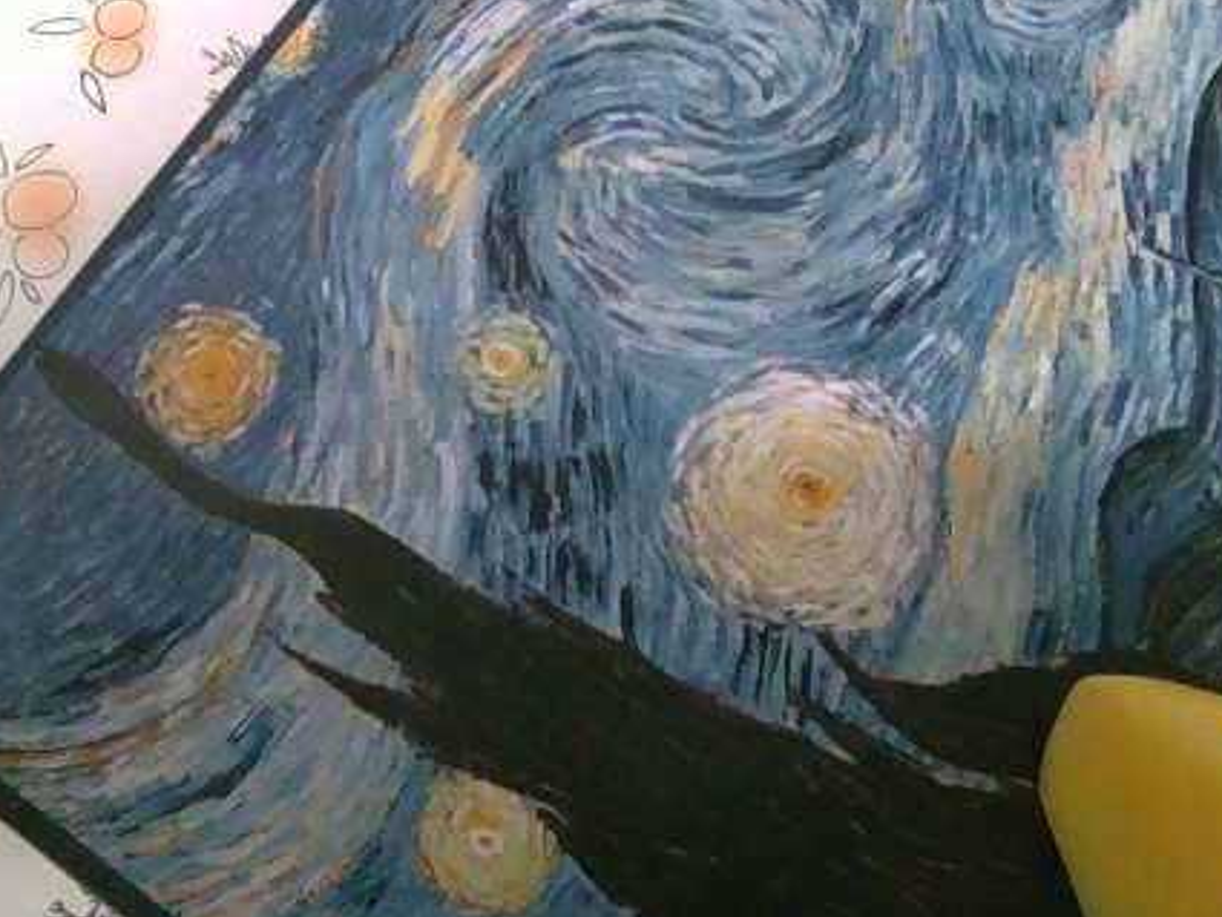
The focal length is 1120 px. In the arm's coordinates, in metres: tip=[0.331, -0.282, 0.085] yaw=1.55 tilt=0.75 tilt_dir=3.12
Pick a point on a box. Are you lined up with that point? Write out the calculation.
Box: at (711, 240)
Spot straight below the gripper: (511, 756)
Gap right in the image ≈ 0.022 m
Gap up in the image ≈ 0.049 m
Image right, in the arm's axes = (cos(yaw), sin(yaw)) = (cos(1.55), sin(1.55)) = (0.021, 1.000)
Image up, in the arm's axes = (-sin(yaw), cos(yaw)) = (-1.000, 0.021)
Move = gap right · image right + gap up · image up = 0.022 · (0.021, 1.000) + 0.049 · (-1.000, 0.021) = (-0.049, 0.023) m
Target = tip + move = (0.331, -0.282) + (-0.049, 0.023) = (0.282, -0.259) m
Length of the move = √((-0.049)² + 0.023²) = 0.054 m
Lined up (within 0.02 m)? 0.054 ≥ 0.02, so no
